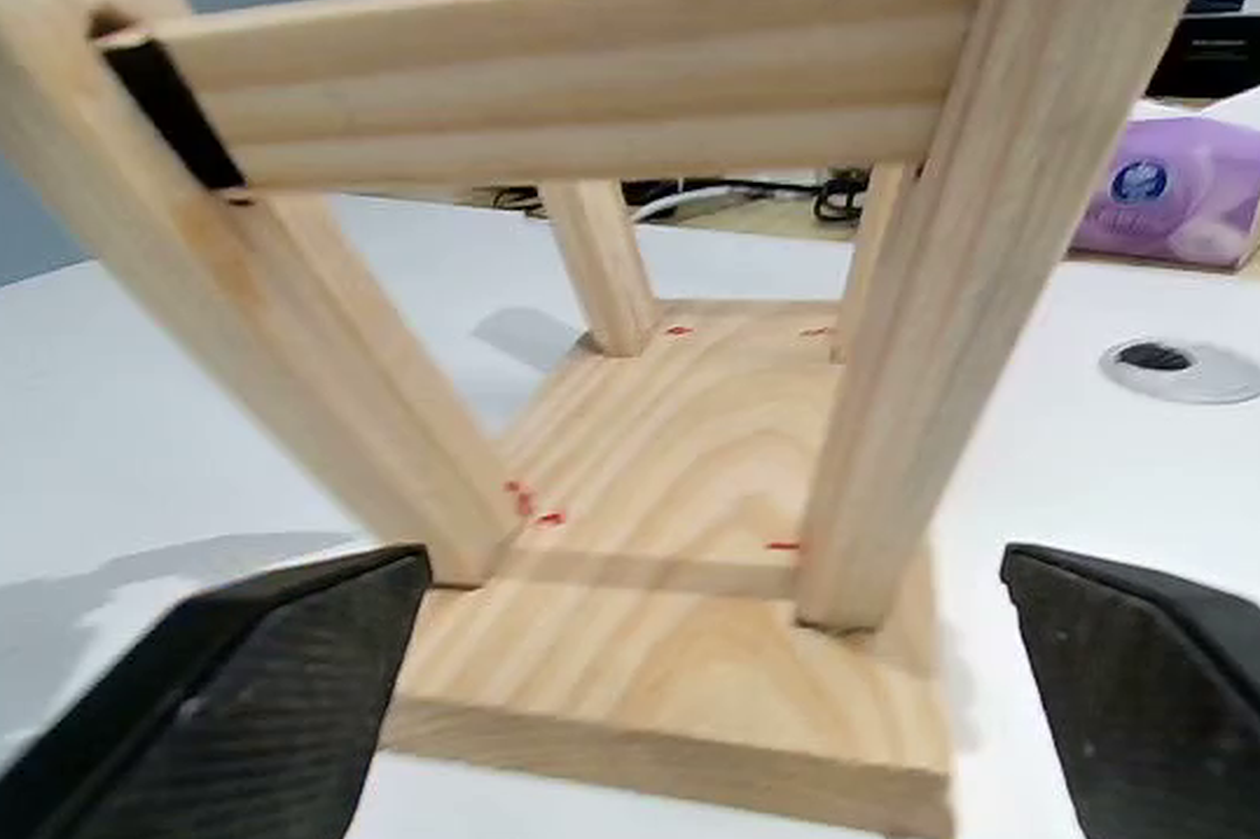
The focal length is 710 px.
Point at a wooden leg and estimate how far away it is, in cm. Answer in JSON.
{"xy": [1067, 43], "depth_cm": 7.9}
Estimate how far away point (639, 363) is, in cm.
27.6
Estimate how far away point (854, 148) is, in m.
0.096
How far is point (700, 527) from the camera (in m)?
0.190
